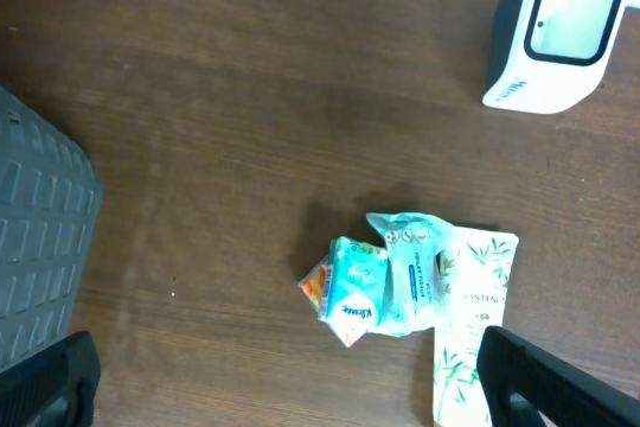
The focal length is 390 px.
Query: During a left-to-right gripper sweep in the camera's view, is the shampoo tube reached after or before the gripper's present spot?
Result: after
Query: If someone wants to set a spoon beside the shampoo tube on the side opposite the gripper, which side, left or right, in the camera's view should they use?
Result: right
